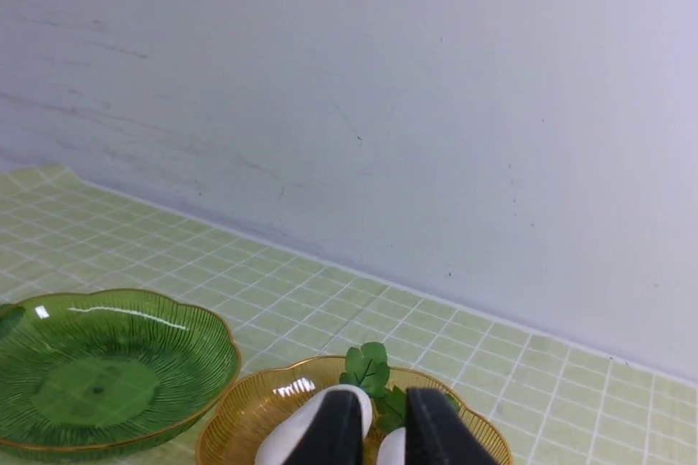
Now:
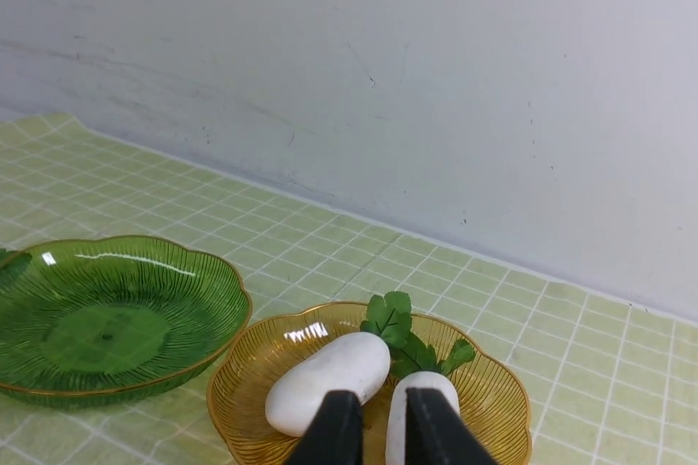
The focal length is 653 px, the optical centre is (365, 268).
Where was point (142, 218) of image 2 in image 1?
[134, 269]
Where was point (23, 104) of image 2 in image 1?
[18, 154]
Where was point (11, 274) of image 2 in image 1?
[4, 327]
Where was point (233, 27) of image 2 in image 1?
[227, 87]
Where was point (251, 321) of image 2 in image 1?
[240, 375]
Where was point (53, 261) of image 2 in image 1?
[46, 314]
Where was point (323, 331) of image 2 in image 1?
[311, 385]
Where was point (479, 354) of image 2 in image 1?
[463, 409]
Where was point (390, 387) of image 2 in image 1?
[376, 441]
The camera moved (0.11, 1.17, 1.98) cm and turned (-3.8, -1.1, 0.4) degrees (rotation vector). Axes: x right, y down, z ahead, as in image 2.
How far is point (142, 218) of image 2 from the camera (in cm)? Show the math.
In image 1: (134, 269)
Lens distortion: small
Corrected for the turn = (134, 269) rotated by (3.8, 1.1, -0.4) degrees = (147, 227)
Shift in y = 227 − 218 = 9 px, too small to triangulate
Depth ≈ 82.3 cm
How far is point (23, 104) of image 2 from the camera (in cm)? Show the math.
In image 1: (18, 154)
Lens distortion: small
Corrected for the turn = (18, 154) rotated by (3.8, 1.1, -0.4) degrees = (28, 113)
Shift in y = 113 − 104 = 9 px, too small to triangulate
Depth ≈ 114.1 cm
